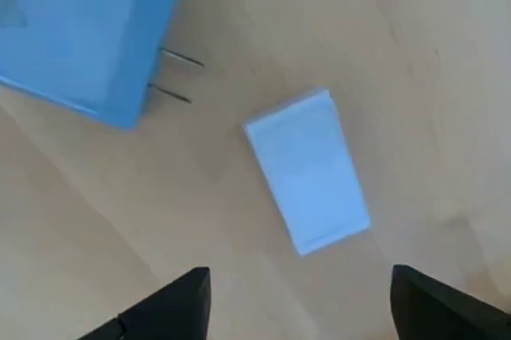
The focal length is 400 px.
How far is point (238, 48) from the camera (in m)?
0.150
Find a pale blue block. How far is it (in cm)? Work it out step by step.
Location: (295, 134)
Edge pixels: (271, 189), (349, 156)
Apparent span = √((349 − 271)² + (189 − 156)²) = 85 px
True span ≈ 3.4 cm
Depth = focal length × true span ÷ apparent span = 400 × 3.4 ÷ 85 = 16.0 cm
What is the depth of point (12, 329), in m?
0.179
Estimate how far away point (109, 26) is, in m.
0.117
